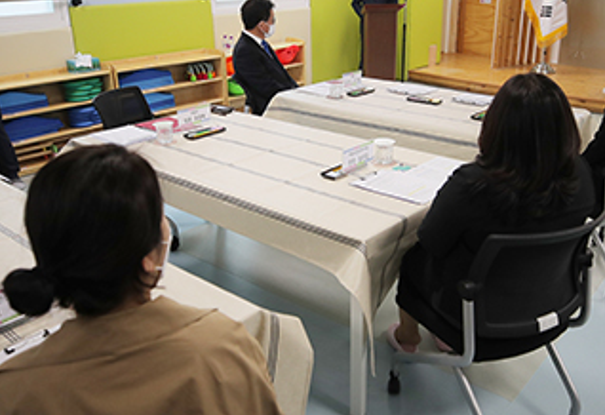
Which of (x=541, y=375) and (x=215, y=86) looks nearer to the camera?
(x=541, y=375)

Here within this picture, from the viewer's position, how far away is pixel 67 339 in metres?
0.74

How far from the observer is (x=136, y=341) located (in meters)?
0.74

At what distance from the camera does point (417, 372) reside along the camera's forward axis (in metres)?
2.19

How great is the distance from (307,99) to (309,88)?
12.3 inches

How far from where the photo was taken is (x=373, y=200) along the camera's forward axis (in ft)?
6.52

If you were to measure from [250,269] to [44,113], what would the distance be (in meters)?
2.71

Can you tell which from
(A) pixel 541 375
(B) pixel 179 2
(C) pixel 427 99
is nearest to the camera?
(A) pixel 541 375

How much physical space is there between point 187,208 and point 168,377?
163 centimetres

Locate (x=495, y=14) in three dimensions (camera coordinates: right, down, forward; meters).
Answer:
(2.71, -2.73, 8.39)

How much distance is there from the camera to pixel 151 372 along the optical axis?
73 cm

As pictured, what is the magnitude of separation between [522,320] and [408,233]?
427 millimetres

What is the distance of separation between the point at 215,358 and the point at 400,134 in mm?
2631

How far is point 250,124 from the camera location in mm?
3029

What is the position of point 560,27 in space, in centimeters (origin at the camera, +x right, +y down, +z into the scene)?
(301, -210, 699)

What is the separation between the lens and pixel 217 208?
7.04 feet

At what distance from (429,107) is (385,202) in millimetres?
1728

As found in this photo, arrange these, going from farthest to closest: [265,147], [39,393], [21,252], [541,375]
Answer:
[265,147] → [541,375] → [21,252] → [39,393]

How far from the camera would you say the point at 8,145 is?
12.7 ft

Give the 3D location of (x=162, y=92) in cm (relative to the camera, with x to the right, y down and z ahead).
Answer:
(-130, -106, 523)

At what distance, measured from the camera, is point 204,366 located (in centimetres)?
77

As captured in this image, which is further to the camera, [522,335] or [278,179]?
[278,179]

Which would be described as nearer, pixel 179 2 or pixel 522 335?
pixel 522 335
